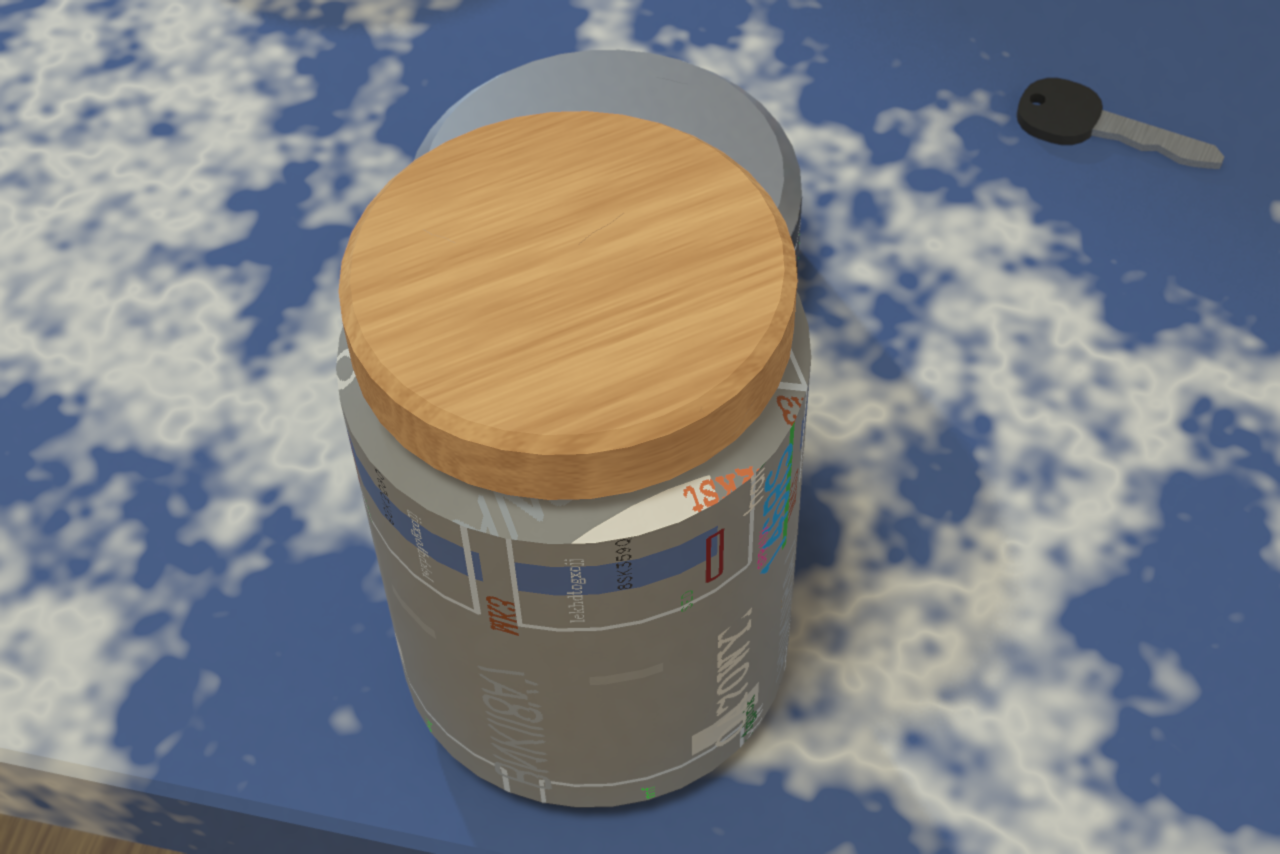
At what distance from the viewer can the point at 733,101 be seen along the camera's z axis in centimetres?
42.0

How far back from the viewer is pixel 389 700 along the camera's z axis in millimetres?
371

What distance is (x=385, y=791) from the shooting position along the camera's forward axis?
14.16 inches

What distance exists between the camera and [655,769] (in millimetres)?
343

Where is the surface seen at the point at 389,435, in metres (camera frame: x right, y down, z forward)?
(-0.038, 0.001, 0.289)

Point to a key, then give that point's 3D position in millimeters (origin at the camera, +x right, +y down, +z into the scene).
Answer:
(1087, 118), at (108, -74, 460)

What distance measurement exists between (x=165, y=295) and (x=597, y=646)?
0.584ft

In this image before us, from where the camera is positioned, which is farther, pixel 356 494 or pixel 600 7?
pixel 600 7

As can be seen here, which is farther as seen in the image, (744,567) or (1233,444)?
(1233,444)

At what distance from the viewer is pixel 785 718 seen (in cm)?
36.7

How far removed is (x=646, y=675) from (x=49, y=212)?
0.713 feet

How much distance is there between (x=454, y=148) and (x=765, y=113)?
132 millimetres

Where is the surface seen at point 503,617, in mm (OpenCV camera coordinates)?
(-21, 30, 301)

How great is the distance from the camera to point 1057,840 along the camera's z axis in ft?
1.151

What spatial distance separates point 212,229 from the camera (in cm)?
44.8

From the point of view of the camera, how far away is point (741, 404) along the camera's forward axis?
278 millimetres

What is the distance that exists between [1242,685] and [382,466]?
0.591 feet

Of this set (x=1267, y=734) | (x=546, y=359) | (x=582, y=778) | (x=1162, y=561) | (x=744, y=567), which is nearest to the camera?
(x=546, y=359)
